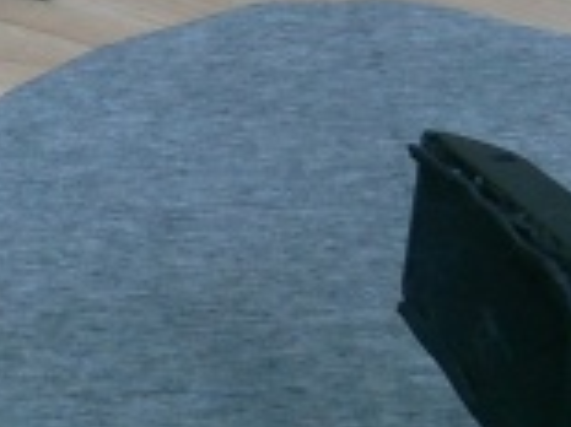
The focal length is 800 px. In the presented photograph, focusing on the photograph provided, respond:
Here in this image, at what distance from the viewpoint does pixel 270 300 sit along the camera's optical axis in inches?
6.00

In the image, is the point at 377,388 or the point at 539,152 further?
the point at 539,152

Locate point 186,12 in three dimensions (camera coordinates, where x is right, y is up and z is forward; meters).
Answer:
(-0.023, 0.047, 0.185)

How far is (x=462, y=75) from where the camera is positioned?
0.587 ft

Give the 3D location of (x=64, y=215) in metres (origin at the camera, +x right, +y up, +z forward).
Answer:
(-0.043, -0.001, 0.153)

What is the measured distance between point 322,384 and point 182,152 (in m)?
0.05

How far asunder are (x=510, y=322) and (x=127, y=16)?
126mm

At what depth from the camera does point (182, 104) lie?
16.7 cm

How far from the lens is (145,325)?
0.480 ft

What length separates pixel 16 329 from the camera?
0.464 ft

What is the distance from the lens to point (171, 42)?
6.85 inches

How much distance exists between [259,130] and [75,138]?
3.8 cm

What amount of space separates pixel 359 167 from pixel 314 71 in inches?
0.95

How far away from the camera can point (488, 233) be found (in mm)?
88

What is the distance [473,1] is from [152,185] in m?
0.09

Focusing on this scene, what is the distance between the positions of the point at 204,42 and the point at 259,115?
0.88 inches

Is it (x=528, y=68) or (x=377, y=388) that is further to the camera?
(x=528, y=68)

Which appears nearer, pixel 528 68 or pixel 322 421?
pixel 322 421

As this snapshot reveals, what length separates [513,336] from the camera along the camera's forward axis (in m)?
0.09

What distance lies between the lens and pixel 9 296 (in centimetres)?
14.4

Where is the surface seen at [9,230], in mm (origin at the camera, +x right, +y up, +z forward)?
(-53, -3, 149)
